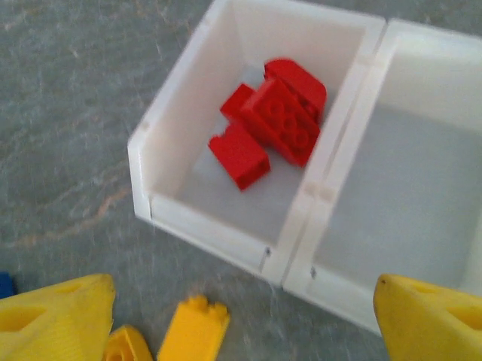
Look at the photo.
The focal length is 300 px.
Which way should the gripper move sideways to bump into the long red plastic brick at column 310, row 90, right or left, from the camera's view?
A. left
B. right
Answer: B
Scanning the photo from top to bottom, which of the red lego at column 245, row 161 or the long red plastic brick at column 310, row 90 would you reach first?
A. the red lego
B. the long red plastic brick
Answer: B
Is the gripper's horizontal pixel coordinate smaller or larger than the long red plastic brick at column 310, row 90's, when x is measured from the left edge of the camera image?
A. larger
B. smaller
Answer: B
